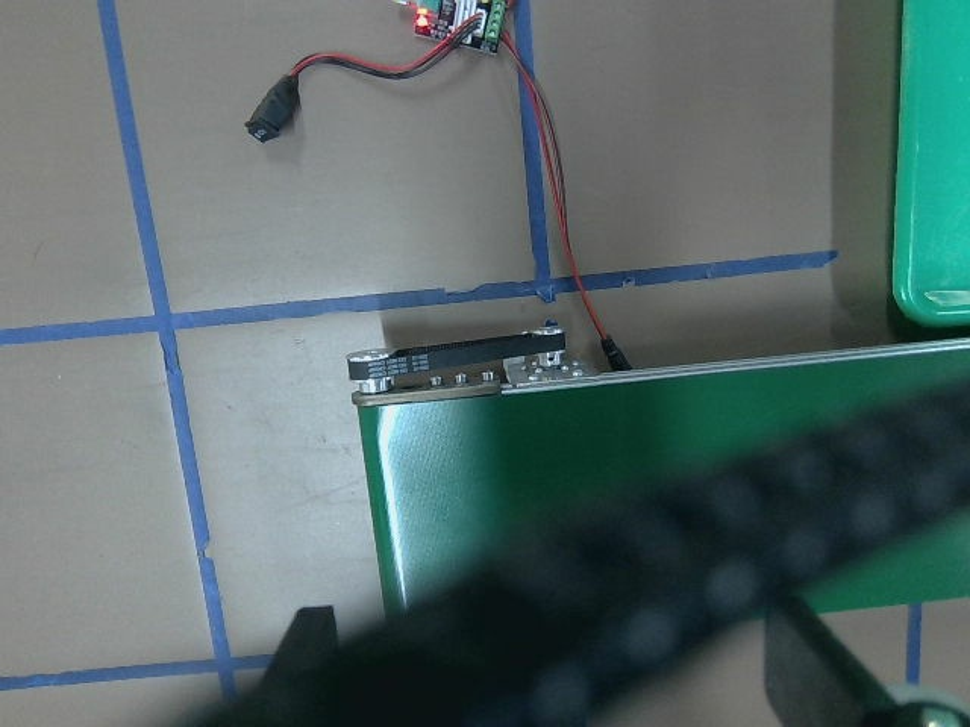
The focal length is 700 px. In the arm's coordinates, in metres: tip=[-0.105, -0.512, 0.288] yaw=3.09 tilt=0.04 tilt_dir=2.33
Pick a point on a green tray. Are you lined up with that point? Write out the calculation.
Green tray: pixel (931, 261)
Spot straight below the gripper: (541, 608)
Offset right in the image ≈ 0.271 m
Offset up in the image ≈ 0.075 m
Image right, in the arm's axes = (cos(yaw), sin(yaw)) = (cos(3.09), sin(3.09)) = (-0.999, 0.052)
Image up, in the arm's axes = (-sin(yaw), cos(yaw)) = (-0.052, -0.999)
Move = offset right × image right + offset up × image up = 0.271 × (-0.999, 0.052) + 0.075 × (-0.052, -0.999) = (-0.275, -0.061) m
New position = tip + move = (-0.105, -0.512) + (-0.275, -0.061) = (-0.380, -0.573) m
Length of the move = √((-0.275)² + (-0.061)²) = 0.282 m
Lined up (within 0.02 m)? 0.282 ≥ 0.02, so no
